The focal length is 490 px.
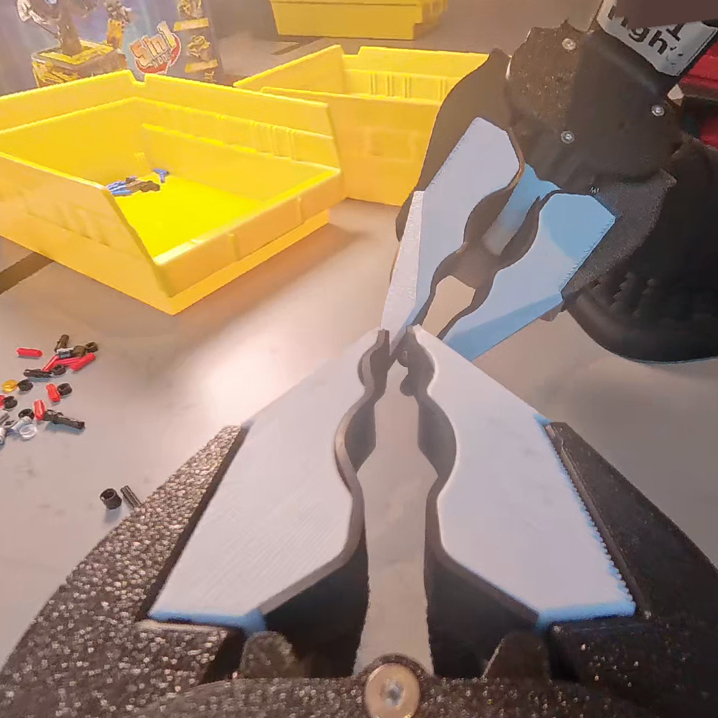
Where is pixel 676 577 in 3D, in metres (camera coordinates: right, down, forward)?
(0.045, 0.031, 0.063)

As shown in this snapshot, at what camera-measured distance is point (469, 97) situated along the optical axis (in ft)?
0.613

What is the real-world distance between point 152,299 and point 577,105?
32.0 centimetres

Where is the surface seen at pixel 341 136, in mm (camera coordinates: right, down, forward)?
(-12, -211, 487)

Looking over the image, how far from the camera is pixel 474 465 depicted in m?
0.085

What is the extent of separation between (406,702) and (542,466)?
47mm

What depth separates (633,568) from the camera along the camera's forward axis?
64mm

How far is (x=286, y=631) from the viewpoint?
65 millimetres

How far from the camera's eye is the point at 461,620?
7.0 cm

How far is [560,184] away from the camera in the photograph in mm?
194

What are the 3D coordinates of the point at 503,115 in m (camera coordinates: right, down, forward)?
(0.056, -0.091, 0.185)

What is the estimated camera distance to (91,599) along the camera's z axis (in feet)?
0.221

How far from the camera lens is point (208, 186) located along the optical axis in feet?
1.904

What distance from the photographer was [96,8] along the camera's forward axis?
22.21 inches
